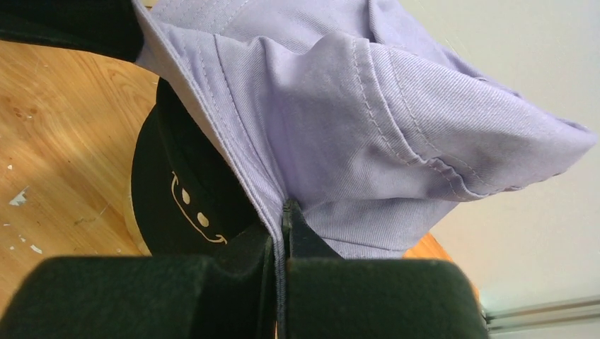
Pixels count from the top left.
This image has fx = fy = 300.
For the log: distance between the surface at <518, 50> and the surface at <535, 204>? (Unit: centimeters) Best guess: 26.8 centimeters.
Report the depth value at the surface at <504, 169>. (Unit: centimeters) I'd say 12.2 centimeters.
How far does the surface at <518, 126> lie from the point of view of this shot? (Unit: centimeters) Its depth is about 11.1 centimeters.
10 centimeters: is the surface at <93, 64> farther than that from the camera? yes
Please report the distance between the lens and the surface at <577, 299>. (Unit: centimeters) Looks like 56.9 centimeters.
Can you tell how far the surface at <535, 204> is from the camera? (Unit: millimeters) 527 millimeters, roughly.
